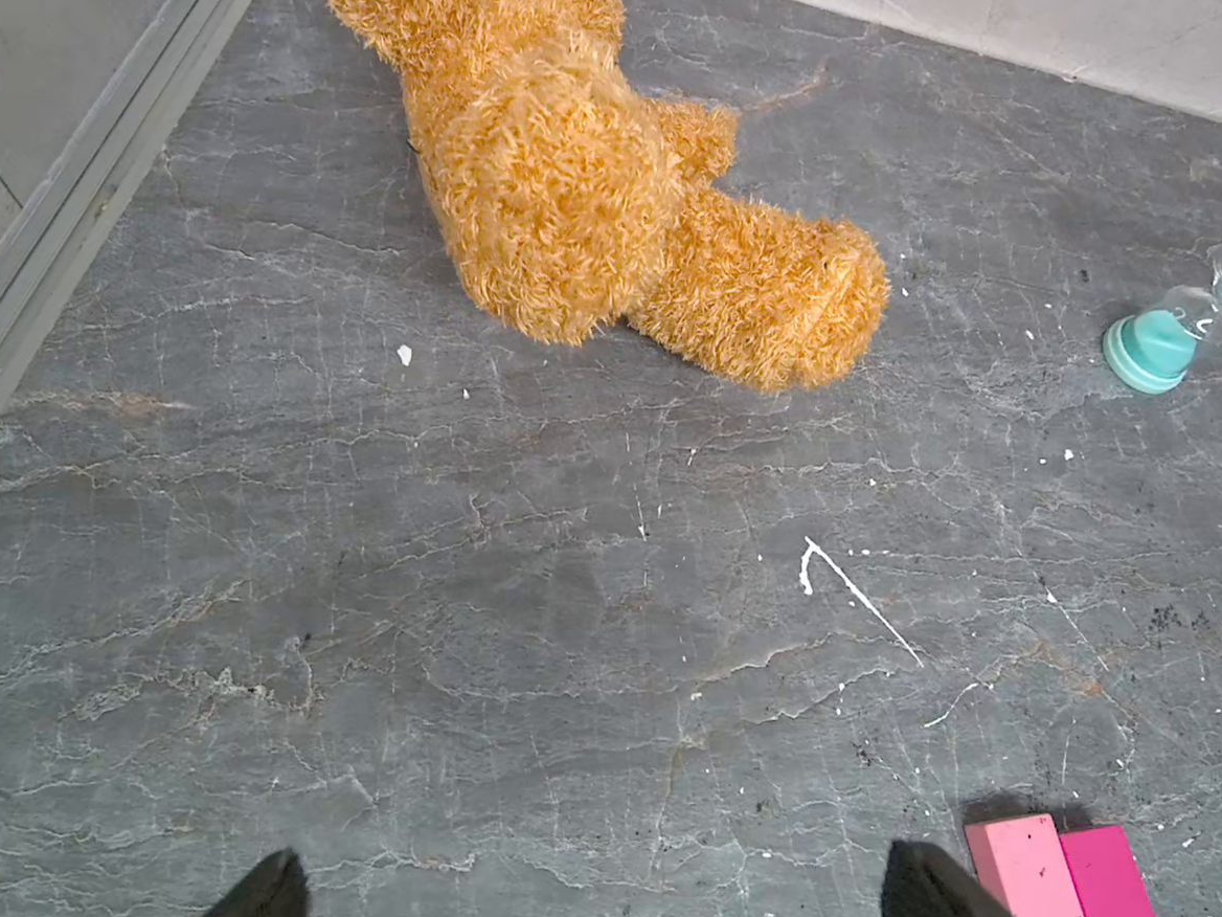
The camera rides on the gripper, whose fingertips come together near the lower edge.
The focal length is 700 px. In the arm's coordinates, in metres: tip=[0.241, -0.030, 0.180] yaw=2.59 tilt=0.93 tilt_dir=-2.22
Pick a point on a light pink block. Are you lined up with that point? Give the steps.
Light pink block: at (1015, 848)
Where the gripper would land if lowered vertically: (540, 882)
Offset right in the image: about 0.174 m
Offset up in the image: about 0.011 m
Image right, in the arm's axes = (cos(yaw), sin(yaw)) = (cos(2.59), sin(2.59)) = (-0.852, 0.524)
Image up, in the arm's axes = (-sin(yaw), cos(yaw)) = (-0.524, -0.852)
Move = offset right * image right + offset up * image up = 0.174 * (-0.852, 0.524) + 0.011 * (-0.524, -0.852) = (-0.154, 0.082) m
Goal = tip + move = (0.241, -0.030) + (-0.154, 0.082) = (0.087, 0.052) m
Distance to move = sqrt((-0.154)^2 + 0.082^2) = 0.174 m
Lined up (within 0.02 m)? 0.174 >= 0.02, so no
